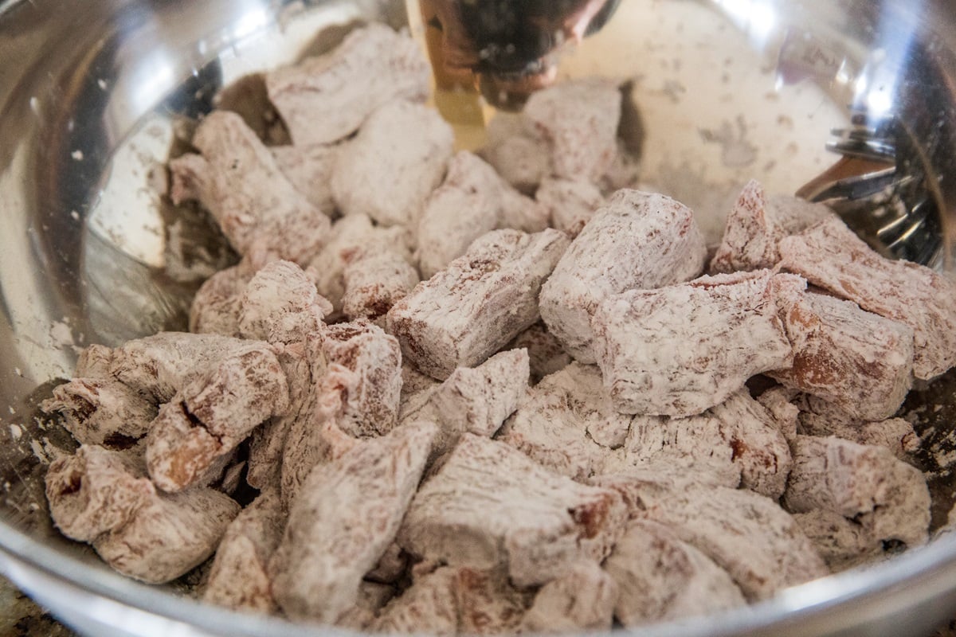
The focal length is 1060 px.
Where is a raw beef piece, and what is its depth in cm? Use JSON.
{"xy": [723, 528], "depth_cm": 19.7}
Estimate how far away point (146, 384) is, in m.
0.227
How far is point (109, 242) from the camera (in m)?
0.264
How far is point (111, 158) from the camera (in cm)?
26.7
